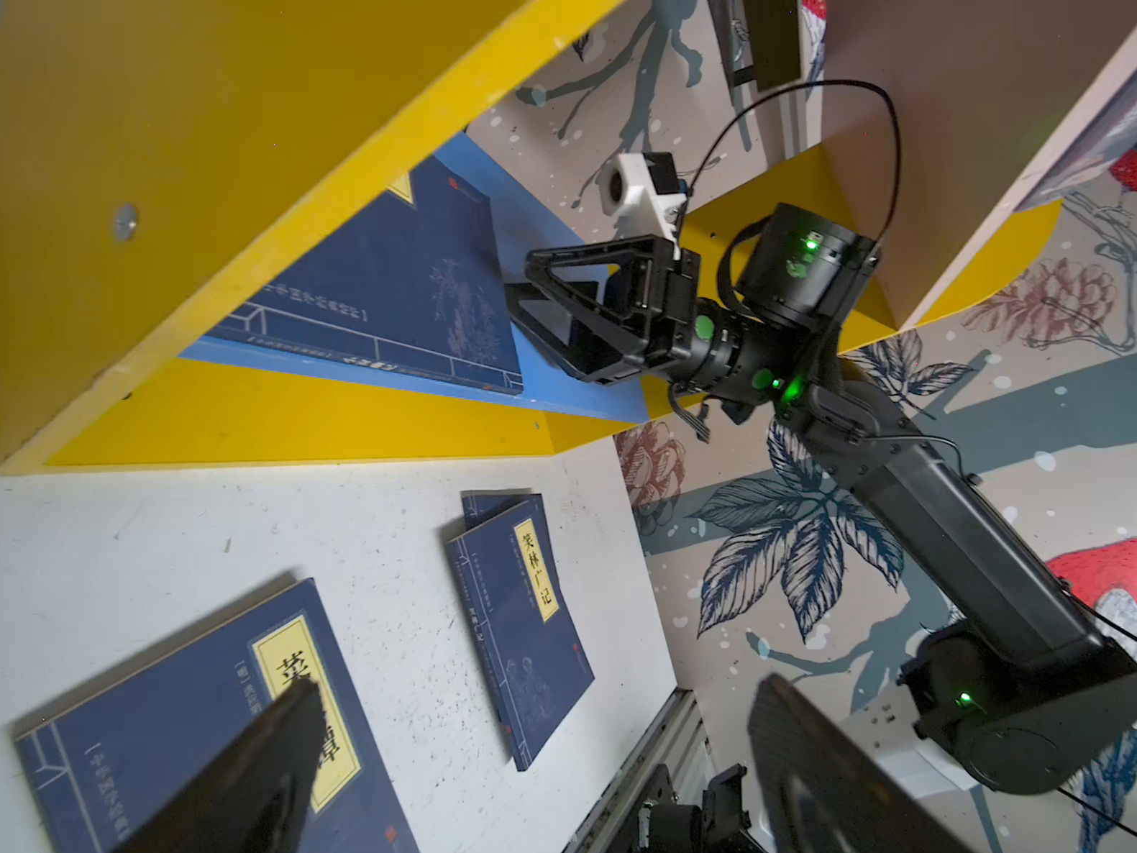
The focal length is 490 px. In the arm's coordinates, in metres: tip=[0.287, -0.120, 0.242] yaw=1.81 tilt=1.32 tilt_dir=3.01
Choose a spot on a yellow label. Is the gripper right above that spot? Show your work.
Yellow label: pixel (531, 552)
Going straight down, the gripper lands at: (70, 771)
Gap right in the image ≈ 0.295 m
Gap up in the image ≈ 0.188 m
Image right, in the arm's axes = (cos(yaw), sin(yaw)) = (cos(1.81), sin(1.81)) = (-0.237, 0.972)
Image up, in the arm's axes = (-sin(yaw), cos(yaw)) = (-0.972, -0.237)
Move = gap right · image right + gap up · image up = 0.295 · (-0.237, 0.972) + 0.188 · (-0.972, -0.237) = (-0.253, 0.242) m
Target = tip + move = (0.287, -0.120) + (-0.253, 0.242) = (0.034, 0.122) m
Length of the move = √((-0.253)² + 0.242²) = 0.350 m
Lined up (within 0.02 m)? 0.350 ≥ 0.02, so no
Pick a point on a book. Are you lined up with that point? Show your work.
Book: pixel (536, 667)
Going straight down, the gripper lands at: (70, 771)
Gap right in the image ≈ 0.312 m
Gap up in the image ≈ 0.092 m
Image right, in the arm's axes = (cos(yaw), sin(yaw)) = (cos(1.81), sin(1.81)) = (-0.237, 0.972)
Image up, in the arm's axes = (-sin(yaw), cos(yaw)) = (-0.972, -0.237)
Move = gap right · image right + gap up · image up = 0.312 · (-0.237, 0.972) + 0.092 · (-0.972, -0.237) = (-0.163, 0.281) m
Target = tip + move = (0.287, -0.120) + (-0.163, 0.281) = (0.124, 0.161) m
Length of the move = √((-0.163)² + 0.281²) = 0.325 m
Lined up (within 0.02 m)? 0.325 ≥ 0.02, so no
